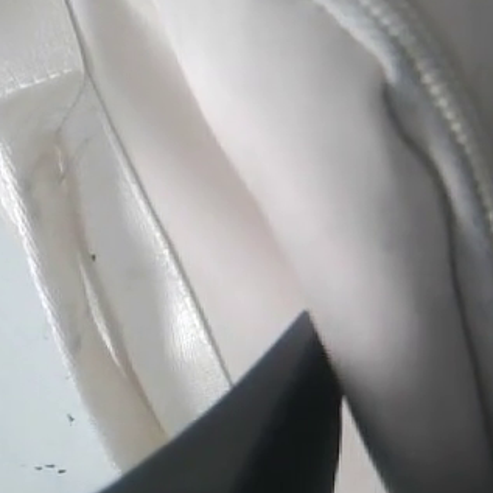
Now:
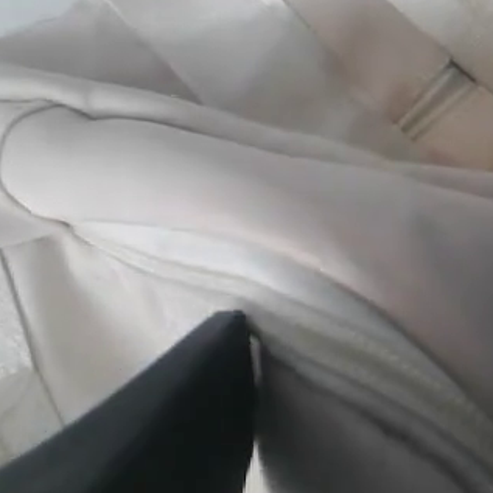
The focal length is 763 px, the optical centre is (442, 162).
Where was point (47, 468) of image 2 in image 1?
on the gripper
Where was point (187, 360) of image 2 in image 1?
on the gripper
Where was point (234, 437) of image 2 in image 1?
on the gripper
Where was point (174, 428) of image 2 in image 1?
on the gripper
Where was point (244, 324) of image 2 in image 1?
on the gripper
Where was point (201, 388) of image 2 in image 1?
on the gripper
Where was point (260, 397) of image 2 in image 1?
on the gripper
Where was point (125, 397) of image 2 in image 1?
on the gripper
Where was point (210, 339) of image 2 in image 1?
on the gripper
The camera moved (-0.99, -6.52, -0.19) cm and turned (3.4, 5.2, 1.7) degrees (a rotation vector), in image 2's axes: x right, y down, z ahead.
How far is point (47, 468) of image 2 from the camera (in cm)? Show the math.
In image 1: it moves with the camera, so can't triangulate
Depth ≈ 7.5 cm
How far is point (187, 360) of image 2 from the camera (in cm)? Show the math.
In image 1: it moves with the camera, so can't triangulate
Depth ≈ 9.8 cm
